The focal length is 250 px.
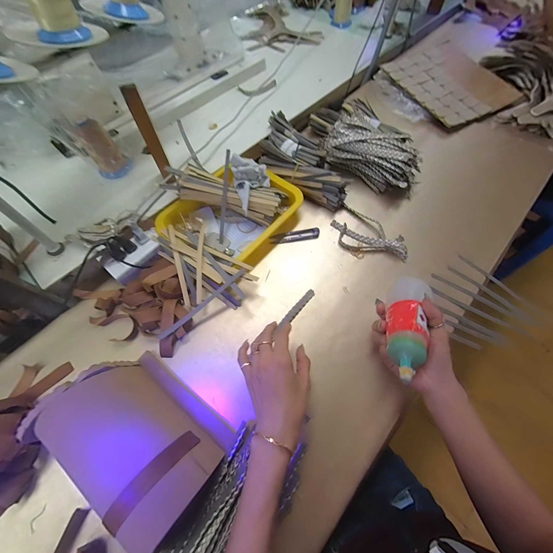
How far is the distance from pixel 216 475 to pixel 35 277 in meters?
0.448

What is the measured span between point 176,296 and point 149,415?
0.185 metres

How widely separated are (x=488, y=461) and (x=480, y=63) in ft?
3.274

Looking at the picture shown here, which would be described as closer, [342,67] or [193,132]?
[193,132]

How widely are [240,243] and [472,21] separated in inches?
47.09

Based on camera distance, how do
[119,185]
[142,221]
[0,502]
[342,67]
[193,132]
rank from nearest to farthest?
[0,502]
[142,221]
[119,185]
[193,132]
[342,67]

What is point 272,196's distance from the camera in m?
0.492

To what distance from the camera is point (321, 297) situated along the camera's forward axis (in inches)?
18.00

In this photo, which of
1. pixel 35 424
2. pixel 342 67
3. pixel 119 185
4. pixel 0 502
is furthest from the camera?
pixel 342 67

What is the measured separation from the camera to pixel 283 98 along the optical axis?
66.6 cm

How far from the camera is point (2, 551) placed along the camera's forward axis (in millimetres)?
313

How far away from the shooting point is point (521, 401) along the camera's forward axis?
43.12 inches

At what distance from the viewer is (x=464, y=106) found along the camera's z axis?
0.649m

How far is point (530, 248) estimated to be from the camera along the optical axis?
3.967ft

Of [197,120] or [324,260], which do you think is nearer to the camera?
[324,260]

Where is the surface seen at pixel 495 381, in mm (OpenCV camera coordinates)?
(962, 463, 1116)

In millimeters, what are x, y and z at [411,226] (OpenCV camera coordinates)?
(268, -99, 505)

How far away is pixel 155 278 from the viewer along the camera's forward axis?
444 millimetres

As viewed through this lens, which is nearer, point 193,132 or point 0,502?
point 0,502

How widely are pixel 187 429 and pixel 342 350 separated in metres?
0.251

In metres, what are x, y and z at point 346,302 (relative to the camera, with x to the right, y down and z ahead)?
(0.124, 0.046, 0.449)

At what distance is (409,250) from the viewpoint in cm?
48.1

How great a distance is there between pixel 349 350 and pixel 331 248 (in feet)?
0.650
